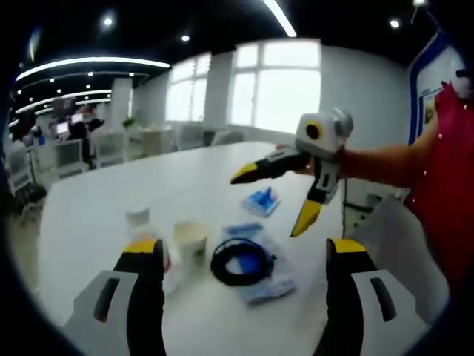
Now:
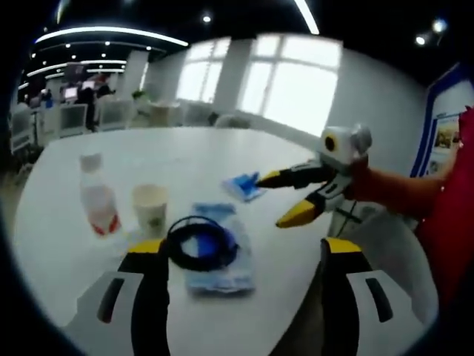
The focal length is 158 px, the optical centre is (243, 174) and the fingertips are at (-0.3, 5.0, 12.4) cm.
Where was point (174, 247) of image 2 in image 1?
[219, 269]
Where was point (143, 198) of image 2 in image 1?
[185, 235]
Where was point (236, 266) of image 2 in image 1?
[278, 273]
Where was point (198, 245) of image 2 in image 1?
[241, 263]
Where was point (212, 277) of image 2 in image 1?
[261, 287]
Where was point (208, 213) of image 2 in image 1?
[239, 234]
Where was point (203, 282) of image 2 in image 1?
[256, 293]
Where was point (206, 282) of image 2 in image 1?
[258, 292]
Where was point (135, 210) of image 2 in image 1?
[179, 247]
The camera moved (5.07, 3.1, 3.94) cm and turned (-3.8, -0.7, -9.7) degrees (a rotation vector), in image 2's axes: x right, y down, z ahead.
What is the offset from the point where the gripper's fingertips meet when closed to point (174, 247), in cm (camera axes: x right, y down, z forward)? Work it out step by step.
In image 1: (219, 269)
Lens distortion: too large to triangulate
Depth by eye ≈ 22.8 cm
Right of the camera ≈ -11.6 cm
Down from the camera ≈ 12.2 cm
Offset = (right, down, depth) − fingertips = (-11.6, 12.2, 22.8) − (-0.3, 5.0, 12.4) = (-11.3, 7.2, 10.4) cm
Between the fingers? no
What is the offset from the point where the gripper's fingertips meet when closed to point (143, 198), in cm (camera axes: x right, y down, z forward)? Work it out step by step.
In image 1: (185, 235)
Lens distortion: too large to triangulate
Depth by eye ≈ 22.4 cm
Right of the camera ≈ -16.7 cm
Down from the camera ≈ 3.9 cm
Offset = (right, down, depth) − fingertips = (-16.7, 3.9, 22.4) − (-0.3, 5.0, 12.4) = (-16.4, -1.1, 10.0) cm
Between the fingers? no
